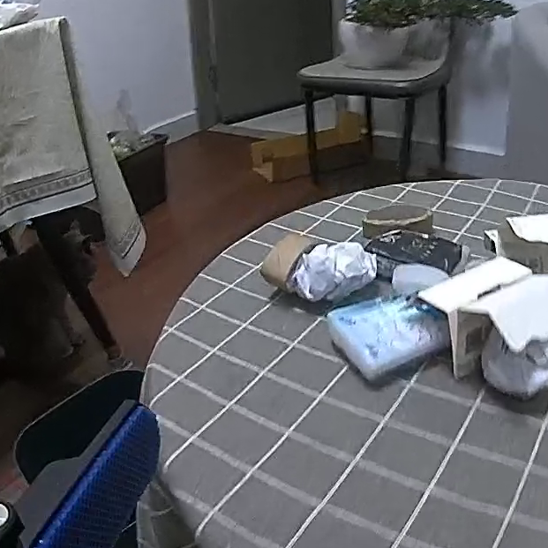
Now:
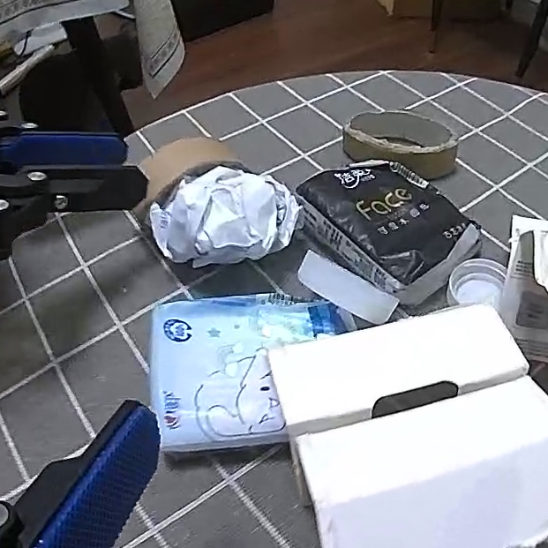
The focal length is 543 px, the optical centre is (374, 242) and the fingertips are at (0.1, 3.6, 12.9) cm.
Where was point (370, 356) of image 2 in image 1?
[463, 284]
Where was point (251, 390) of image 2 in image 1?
[405, 331]
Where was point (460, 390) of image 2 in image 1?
[509, 284]
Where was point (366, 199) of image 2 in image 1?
[404, 246]
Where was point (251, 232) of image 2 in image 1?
[362, 266]
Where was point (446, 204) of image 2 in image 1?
[444, 240]
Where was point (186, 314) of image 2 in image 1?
[345, 314]
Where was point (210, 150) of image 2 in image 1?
[305, 239]
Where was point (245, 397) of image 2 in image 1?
[404, 334]
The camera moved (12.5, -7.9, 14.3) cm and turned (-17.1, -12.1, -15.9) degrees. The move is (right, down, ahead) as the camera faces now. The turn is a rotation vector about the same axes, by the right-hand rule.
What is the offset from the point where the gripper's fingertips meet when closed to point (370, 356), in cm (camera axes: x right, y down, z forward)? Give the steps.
Match in image 1: (463, 284)
Lens distortion: small
With the camera's turn undone = (463, 284) rotated by (17.1, 12.1, 15.9) degrees = (596, 161)
Disparity in x = 596 - 370 = 226 px
Pixels from centre = 596 - 374 = 222 px
Depth = (focal length · move right - pixels from centre · move ahead) / disparity = (543 · 12.5 - 222 · 14.3) / 226 = (6787.5 - 3174.6) / 226 = 3612.9 / 226 = 16.0 cm
Right of the camera = (x - centre x) · depth / focal length = (370 - 374) · 16.0 / 543 = -0.1 cm
Down from the camera = (y - centre y) · depth / focal length = (356 - 242) · 16.0 / 543 = 3.4 cm
From the fingertips = (right, down, depth) - fingertips = (-0.1, 3.4, 16.0) - (0.1, 3.6, 12.9) = (-0.2, -0.2, 3.1) cm
If I closed now, would that point be between the fingertips? no
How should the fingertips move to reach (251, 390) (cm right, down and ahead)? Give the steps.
Match in image 1: (405, 331)
Lens distortion: small
With the camera's turn undone = (405, 331) rotated by (17.1, 12.1, 15.9) degrees = (518, 191)
Disparity in x = 518 - 251 = 267 px
Pixels from centre = 518 - 374 = 144 px
Depth = (focal length · move right - pixels from centre · move ahead) / disparity = (543 · 12.5 - 144 · 14.3) / 267 = (6787.5 - 2059.2) / 267 = 4728.3 / 267 = 17.7 cm
Right of the camera ≈ -4.2 cm
Down from the camera ≈ 5.0 cm
From the fingertips = (right, down, depth) - fingertips = (-4.2, 5.0, 17.7) - (0.1, 3.6, 12.9) = (-4.3, 1.4, 4.8) cm
If I closed now, would that point be between the fingertips? no
